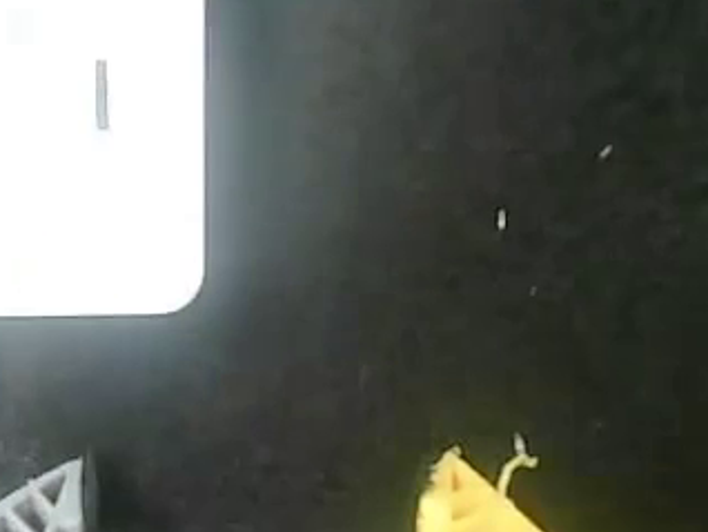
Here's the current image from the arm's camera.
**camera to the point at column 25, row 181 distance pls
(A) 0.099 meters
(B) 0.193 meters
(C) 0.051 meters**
A

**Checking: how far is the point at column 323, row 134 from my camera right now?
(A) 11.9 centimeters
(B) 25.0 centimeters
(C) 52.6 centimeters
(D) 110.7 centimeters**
A

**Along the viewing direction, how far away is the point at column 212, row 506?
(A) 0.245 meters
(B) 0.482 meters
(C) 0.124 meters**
C

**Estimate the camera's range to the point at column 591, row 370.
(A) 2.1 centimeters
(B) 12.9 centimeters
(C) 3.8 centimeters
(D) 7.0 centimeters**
B

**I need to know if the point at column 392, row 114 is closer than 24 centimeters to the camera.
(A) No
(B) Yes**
B

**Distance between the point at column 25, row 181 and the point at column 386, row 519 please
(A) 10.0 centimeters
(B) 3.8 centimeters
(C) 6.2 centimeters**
C

